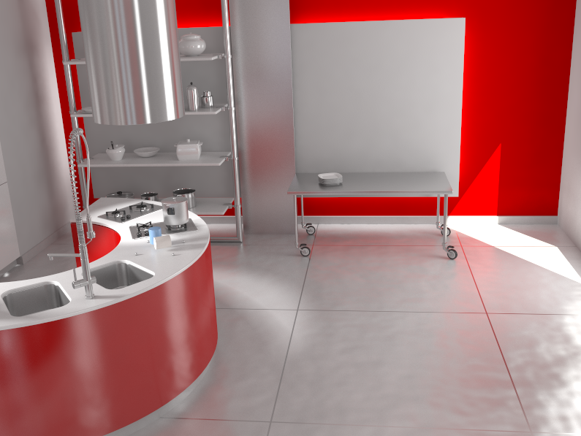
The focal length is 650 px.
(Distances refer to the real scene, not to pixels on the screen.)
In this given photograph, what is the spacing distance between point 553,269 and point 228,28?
3774 mm

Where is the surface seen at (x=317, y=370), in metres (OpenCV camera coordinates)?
(0.18, 1.04, 4.42)

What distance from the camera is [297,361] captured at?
4.53 metres

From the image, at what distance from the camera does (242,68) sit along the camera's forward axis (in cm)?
657

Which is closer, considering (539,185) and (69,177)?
(539,185)

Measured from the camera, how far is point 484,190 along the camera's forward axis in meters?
7.04

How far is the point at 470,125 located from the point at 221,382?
4.02 metres

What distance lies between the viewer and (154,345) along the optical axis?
3792 millimetres

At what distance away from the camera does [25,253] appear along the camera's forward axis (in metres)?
6.56

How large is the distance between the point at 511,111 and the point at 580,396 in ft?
11.6

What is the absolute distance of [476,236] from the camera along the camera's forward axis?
679 centimetres

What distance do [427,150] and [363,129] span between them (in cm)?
70

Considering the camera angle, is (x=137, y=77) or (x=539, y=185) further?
(x=539, y=185)

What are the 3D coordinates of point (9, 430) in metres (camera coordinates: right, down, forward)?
(-1.49, 1.13, 3.45)

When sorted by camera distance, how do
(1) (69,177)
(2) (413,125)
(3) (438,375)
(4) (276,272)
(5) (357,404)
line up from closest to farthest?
(5) (357,404) < (3) (438,375) < (4) (276,272) < (2) (413,125) < (1) (69,177)

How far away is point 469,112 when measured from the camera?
680 cm

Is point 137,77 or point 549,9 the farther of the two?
point 549,9

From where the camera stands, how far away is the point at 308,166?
22.6ft

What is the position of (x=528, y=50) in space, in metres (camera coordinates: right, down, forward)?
(2.40, -1.69, 6.54)

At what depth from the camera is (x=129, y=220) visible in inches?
192

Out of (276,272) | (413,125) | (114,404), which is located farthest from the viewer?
(413,125)

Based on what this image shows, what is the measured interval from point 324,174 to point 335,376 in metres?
2.62

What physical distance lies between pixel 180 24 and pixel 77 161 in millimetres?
1812
